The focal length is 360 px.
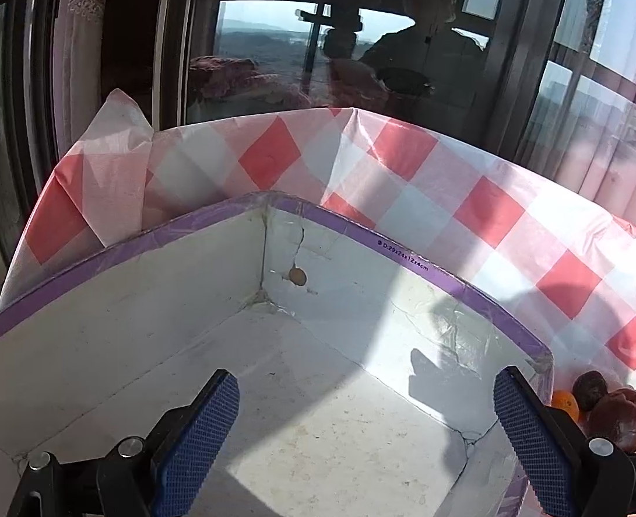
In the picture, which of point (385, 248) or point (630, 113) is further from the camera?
point (630, 113)

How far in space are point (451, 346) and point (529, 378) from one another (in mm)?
62

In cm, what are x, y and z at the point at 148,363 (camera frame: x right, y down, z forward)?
(-14.1, 8.2, 26.2)

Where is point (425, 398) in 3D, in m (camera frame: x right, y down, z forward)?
(0.082, 0.109, 0.256)

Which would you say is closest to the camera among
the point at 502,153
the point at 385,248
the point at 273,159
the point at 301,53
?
the point at 385,248

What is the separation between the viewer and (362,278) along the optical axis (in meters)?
0.265

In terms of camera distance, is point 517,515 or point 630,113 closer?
point 517,515

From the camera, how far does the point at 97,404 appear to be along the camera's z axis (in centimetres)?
22.9

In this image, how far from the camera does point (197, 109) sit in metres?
0.559

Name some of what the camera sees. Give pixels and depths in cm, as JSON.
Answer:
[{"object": "white box", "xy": [92, 335], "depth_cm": 21.1}]

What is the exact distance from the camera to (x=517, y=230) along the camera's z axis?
1.020 feet

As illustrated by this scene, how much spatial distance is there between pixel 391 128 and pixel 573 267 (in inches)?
9.22

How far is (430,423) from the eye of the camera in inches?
9.85

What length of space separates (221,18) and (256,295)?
455 millimetres

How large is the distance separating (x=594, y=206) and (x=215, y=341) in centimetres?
36.7

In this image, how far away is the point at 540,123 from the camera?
47.6 cm

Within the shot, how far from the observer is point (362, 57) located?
1.426 ft

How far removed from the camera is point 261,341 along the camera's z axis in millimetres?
305
